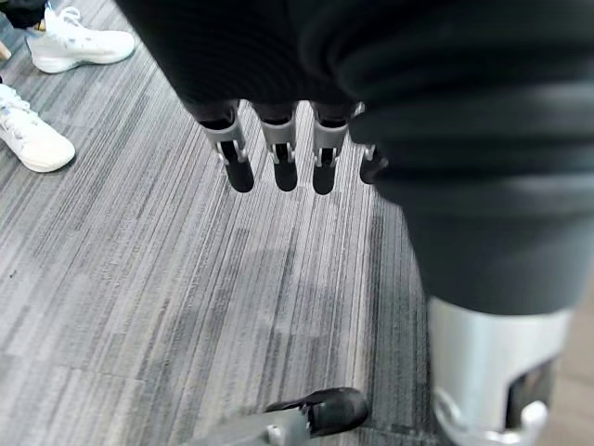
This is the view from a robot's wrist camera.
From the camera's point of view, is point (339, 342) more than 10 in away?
yes
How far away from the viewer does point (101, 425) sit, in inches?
around 19.9 in
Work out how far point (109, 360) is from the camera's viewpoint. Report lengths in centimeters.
around 54.7 cm
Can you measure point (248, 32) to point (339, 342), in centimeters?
around 56.2 cm
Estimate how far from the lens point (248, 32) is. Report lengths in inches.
around 2.6 in
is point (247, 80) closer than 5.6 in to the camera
yes
